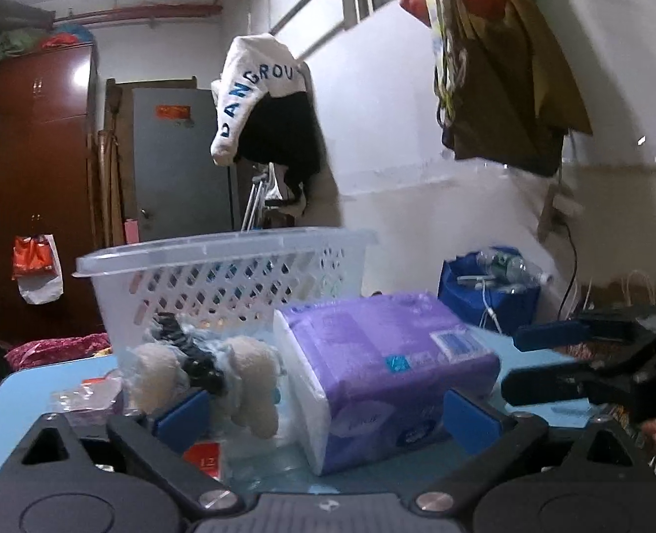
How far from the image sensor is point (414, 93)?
1043 millimetres

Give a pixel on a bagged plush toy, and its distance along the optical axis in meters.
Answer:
(208, 377), 0.186 meters

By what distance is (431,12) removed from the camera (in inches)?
22.81

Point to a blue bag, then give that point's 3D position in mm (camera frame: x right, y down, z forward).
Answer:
(492, 294), at (351, 53, 731)

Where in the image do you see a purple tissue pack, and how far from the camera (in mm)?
(385, 367), 186 mm

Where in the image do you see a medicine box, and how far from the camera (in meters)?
[205,453], 0.170 meters

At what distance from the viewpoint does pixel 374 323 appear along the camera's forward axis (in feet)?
0.724

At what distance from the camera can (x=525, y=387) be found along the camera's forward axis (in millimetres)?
156

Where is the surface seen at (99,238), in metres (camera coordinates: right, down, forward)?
(-1.613, -0.239, 2.255)

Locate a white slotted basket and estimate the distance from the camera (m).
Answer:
(227, 278), 0.302 m

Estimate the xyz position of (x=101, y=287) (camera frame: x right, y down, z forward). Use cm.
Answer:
(-18.7, 1.3, 26.2)

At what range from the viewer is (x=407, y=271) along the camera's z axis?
118.4 centimetres

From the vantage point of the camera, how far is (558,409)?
0.751 feet

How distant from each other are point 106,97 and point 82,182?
981mm

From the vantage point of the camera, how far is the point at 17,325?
5.917ft

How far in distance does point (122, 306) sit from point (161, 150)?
8.824ft

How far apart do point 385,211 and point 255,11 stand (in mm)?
1894

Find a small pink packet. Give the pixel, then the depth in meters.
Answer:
(84, 399), 0.190 meters

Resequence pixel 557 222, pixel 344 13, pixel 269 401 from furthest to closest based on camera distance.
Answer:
pixel 344 13 > pixel 557 222 > pixel 269 401

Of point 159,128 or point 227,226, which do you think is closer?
point 159,128

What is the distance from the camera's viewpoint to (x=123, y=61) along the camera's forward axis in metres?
2.470

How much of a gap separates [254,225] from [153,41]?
2181 millimetres

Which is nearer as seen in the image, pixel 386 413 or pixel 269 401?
pixel 386 413
